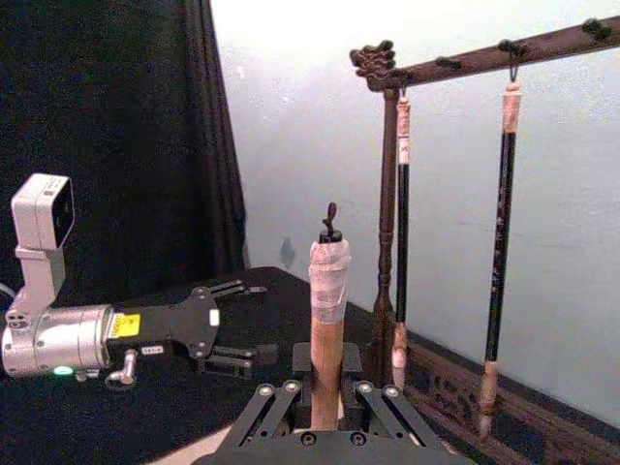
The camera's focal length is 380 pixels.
Measured from the camera, the farther of the spot at pixel (157, 431) and the spot at pixel (39, 297) is the spot at pixel (157, 431).
When the spot at pixel (264, 40) and the spot at pixel (118, 237) are compared by distance to the camera, the closer is the spot at pixel (264, 40).
From the lens, the spot at pixel (532, 232) is about 41 cm away.
The camera's distance to the spot at pixel (123, 90) comes out to 86 cm.
Looking through the camera, the spot at pixel (176, 143) is about 94 cm away.
Measured in 3D, the distance from the spot at pixel (157, 431) to the spot at pixel (532, 232) is 46 cm.
The vector from the spot at pixel (264, 40) to the spot at pixel (123, 90) has a length of 35 cm.
